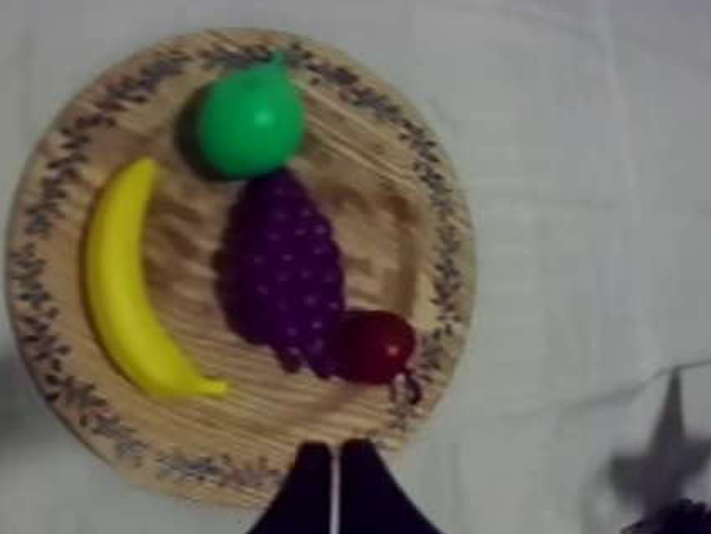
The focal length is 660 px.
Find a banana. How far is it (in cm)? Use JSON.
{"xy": [147, 354], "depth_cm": 37.2}
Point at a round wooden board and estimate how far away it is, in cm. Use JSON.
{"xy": [206, 447], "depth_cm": 41.0}
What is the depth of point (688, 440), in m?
0.596
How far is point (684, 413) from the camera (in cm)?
59.4
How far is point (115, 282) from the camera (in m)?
0.364
